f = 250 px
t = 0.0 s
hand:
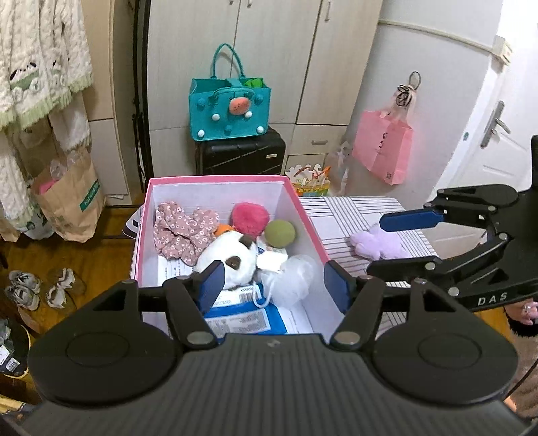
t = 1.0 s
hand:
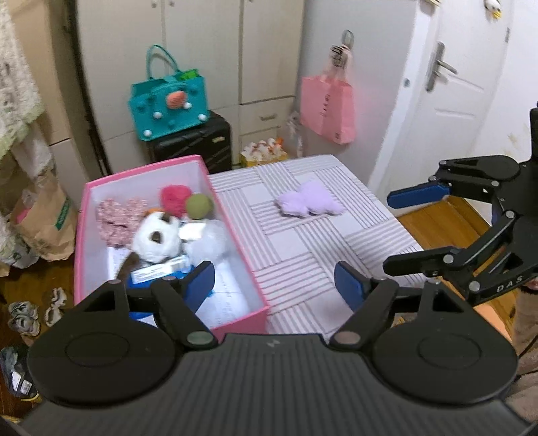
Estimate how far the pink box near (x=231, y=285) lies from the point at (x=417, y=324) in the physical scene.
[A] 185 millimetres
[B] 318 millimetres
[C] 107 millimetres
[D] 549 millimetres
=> B
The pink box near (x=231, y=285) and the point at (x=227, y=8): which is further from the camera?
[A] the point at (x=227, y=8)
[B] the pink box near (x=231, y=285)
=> A
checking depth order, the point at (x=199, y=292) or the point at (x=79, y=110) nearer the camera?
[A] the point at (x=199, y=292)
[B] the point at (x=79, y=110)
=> A
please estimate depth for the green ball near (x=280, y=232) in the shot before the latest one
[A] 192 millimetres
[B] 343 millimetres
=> B
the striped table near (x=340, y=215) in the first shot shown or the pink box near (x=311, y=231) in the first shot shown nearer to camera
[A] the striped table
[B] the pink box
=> B
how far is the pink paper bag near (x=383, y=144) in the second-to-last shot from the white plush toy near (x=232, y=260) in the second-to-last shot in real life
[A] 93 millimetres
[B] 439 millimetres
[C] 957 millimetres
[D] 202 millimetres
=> C
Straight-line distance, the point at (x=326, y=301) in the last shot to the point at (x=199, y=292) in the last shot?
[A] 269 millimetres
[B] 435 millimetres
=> A
